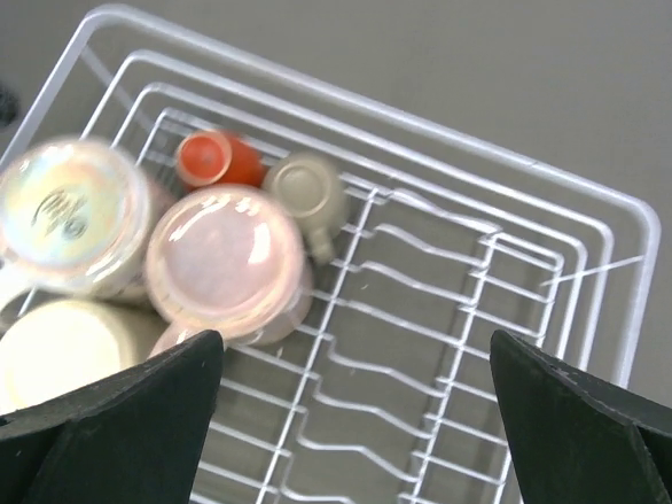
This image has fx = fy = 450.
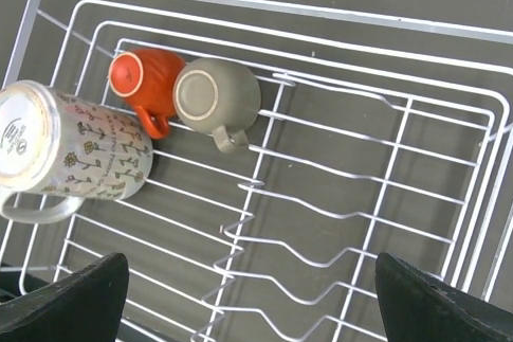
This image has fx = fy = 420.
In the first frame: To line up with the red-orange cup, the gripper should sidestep left.
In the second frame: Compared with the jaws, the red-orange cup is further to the left in the image.
